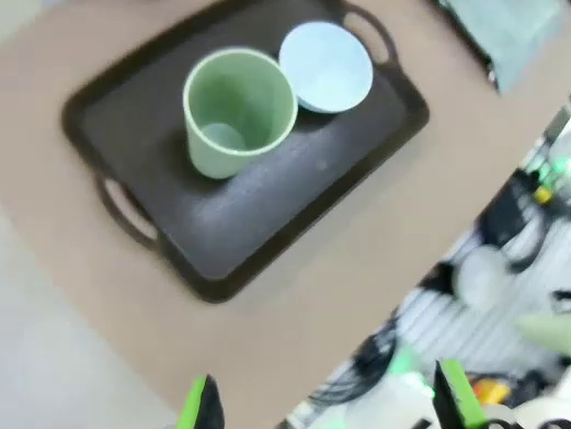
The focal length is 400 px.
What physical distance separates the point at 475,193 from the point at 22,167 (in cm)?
60.8

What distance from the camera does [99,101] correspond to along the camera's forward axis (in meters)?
0.413

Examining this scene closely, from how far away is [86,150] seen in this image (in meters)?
0.394

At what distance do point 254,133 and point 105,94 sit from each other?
0.182 meters

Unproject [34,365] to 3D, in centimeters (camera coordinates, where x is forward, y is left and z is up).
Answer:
(79.5, 62.3, -36.0)

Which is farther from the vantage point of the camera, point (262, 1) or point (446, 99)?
point (446, 99)

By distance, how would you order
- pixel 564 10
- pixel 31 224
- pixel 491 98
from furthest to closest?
pixel 564 10
pixel 491 98
pixel 31 224

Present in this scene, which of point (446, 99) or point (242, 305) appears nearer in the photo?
point (242, 305)

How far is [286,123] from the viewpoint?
0.312 m

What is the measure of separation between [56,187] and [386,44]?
1.480ft

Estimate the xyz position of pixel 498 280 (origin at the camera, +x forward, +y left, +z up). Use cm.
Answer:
(66.2, -39.5, -11.8)

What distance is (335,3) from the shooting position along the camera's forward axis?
496 mm

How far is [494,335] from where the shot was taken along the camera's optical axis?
71.9 centimetres

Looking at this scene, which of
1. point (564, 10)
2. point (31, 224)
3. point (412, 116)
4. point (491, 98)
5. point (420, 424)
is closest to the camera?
point (31, 224)

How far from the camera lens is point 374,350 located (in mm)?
605

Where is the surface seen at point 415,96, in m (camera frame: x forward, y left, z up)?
(0.510, -0.177, 0.164)

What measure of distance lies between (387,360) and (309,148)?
1.207 feet

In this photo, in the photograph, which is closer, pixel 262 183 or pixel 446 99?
pixel 262 183

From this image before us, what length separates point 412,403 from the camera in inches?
20.49

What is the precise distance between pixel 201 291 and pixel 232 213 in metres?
0.094

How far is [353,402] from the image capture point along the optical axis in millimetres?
585

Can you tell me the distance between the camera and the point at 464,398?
3.79 inches

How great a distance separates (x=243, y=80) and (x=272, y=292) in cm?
24.0
